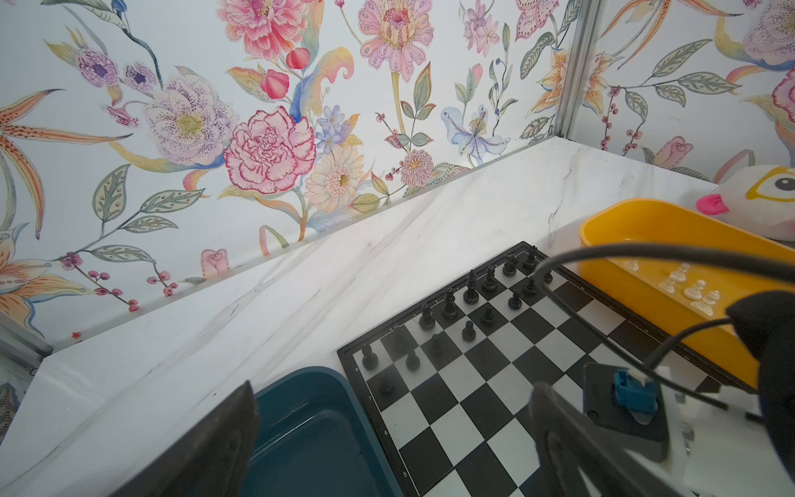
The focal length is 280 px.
1. What about the dark teal tray @ (319, 454), within 40cm of the jaw tips? Answer yes or no.
yes
2. how far ahead of the gripper tips is the board @ (451, 420) along its axis
No need to be exact.
around 11cm
3. Move the jaws to point at the board @ (451, 420): how far each way? No need to be exact.
6cm right, then 18cm down
4. Which way must you shift to be aligned with the white chessmen @ (694, 292): left or right?
right
5. Would the gripper still be short of the white chessmen @ (694, 292) after advancing 35cm in the direction it points? Answer yes or no.
no
